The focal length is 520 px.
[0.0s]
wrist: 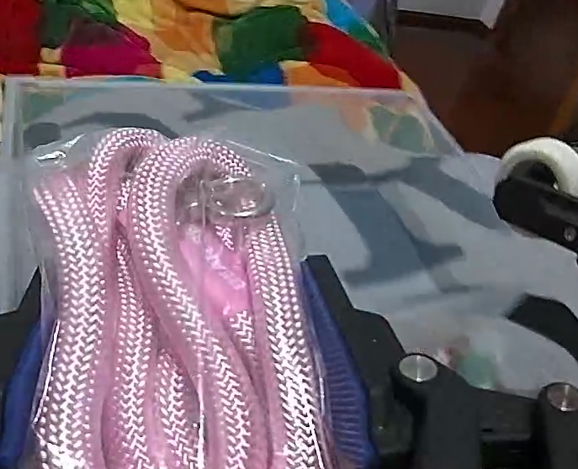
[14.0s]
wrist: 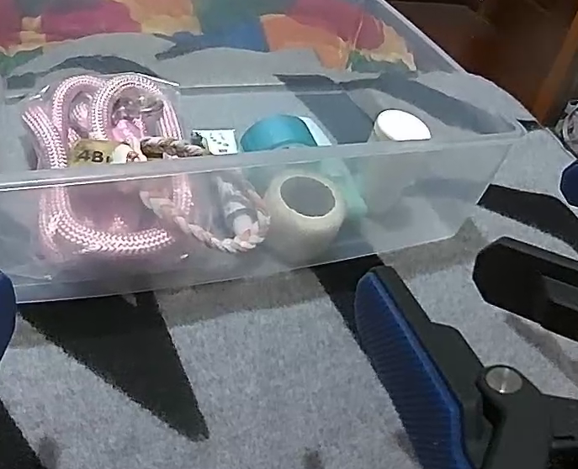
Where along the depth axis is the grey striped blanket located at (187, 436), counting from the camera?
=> 173 mm
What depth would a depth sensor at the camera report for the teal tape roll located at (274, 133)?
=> 244 mm
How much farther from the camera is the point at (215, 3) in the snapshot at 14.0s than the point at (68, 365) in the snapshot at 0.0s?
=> 191 mm
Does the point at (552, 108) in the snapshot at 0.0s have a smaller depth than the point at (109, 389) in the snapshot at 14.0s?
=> no
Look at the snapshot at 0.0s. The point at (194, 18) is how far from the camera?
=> 762 mm
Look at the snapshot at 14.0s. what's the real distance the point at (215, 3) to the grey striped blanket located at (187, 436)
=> 231 mm
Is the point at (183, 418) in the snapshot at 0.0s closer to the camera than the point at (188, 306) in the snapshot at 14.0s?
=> yes
